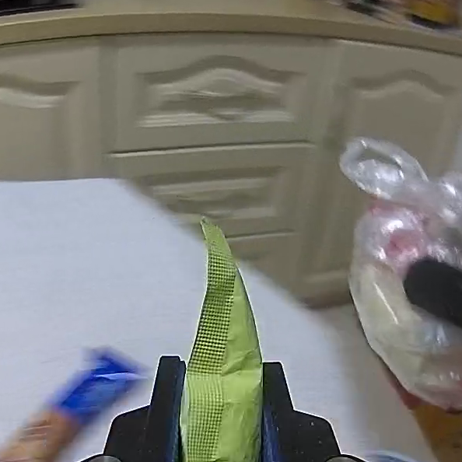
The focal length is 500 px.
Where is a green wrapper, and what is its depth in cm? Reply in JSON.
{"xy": [222, 397], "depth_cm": 10.3}
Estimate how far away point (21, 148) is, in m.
0.85
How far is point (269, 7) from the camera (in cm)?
87.6
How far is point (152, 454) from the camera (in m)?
0.08
